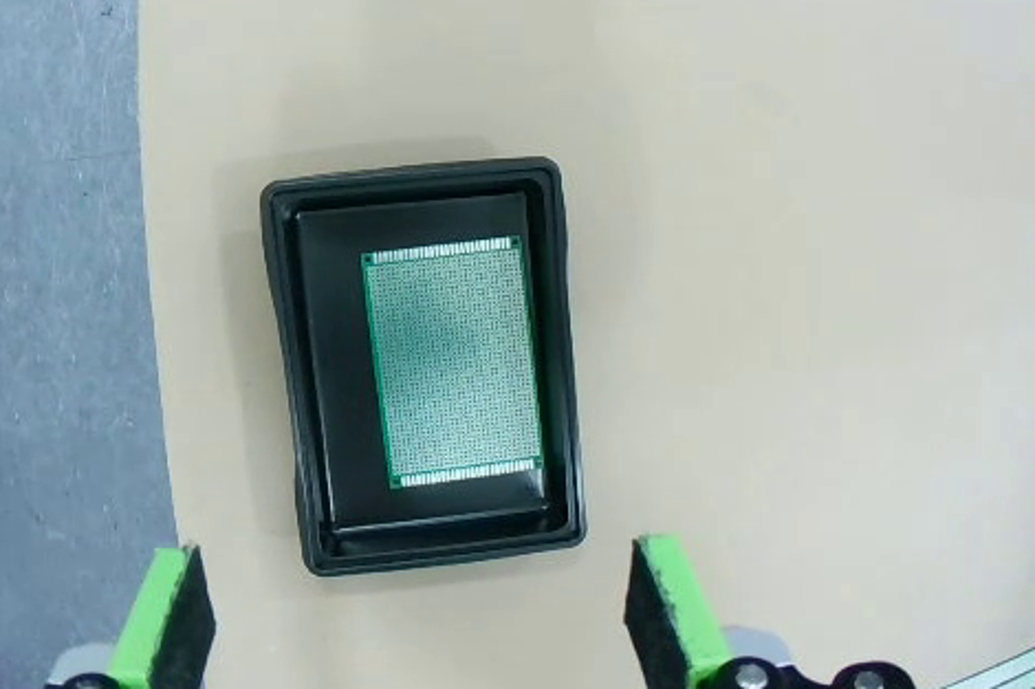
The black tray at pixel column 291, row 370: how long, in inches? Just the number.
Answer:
7.5
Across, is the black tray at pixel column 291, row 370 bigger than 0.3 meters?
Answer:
no
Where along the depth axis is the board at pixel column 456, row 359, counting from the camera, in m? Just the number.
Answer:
0.394
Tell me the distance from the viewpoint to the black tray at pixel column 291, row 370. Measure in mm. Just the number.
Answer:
359
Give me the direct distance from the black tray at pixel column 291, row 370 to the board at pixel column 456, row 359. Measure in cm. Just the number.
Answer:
8.5
